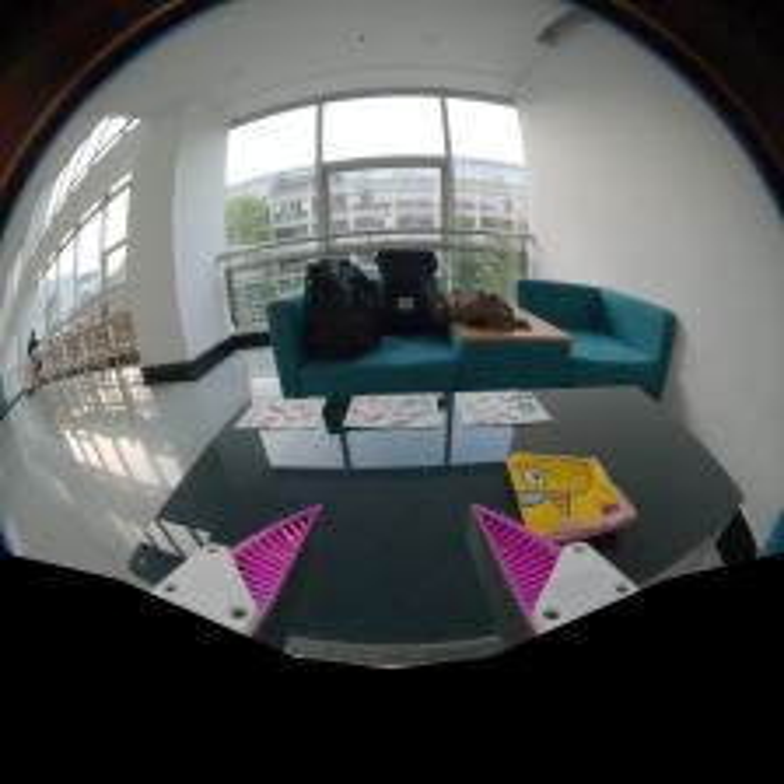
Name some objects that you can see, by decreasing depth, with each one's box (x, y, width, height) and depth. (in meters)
1. black bag: [374, 248, 70, 84]; 1.412 m
2. teal sofa: [511, 280, 165, 119]; 1.373 m
3. brown bag: [444, 287, 84, 42]; 1.128 m
4. teal sofa: [266, 290, 196, 109]; 1.091 m
5. wooden side table: [452, 308, 118, 84]; 1.057 m
6. black bag: [304, 259, 78, 101]; 1.055 m
7. white sticker sheet: [234, 396, 92, 34]; 0.731 m
8. white sticker sheet: [343, 396, 98, 31]; 0.713 m
9. white sticker sheet: [458, 392, 95, 35]; 0.700 m
10. yellow cartoon pouch: [508, 452, 129, 90]; 0.382 m

